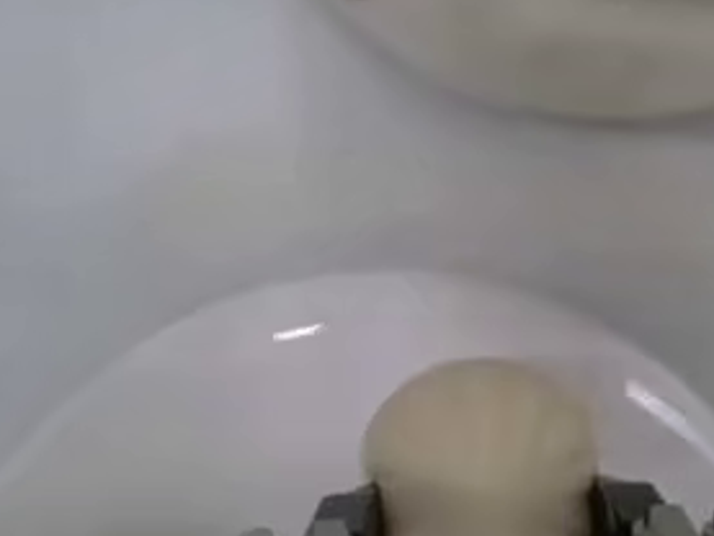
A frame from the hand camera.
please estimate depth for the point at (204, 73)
350 millimetres
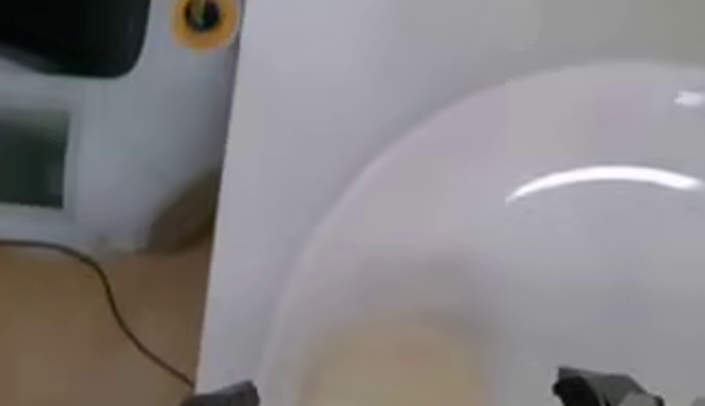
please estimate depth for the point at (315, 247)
319 millimetres
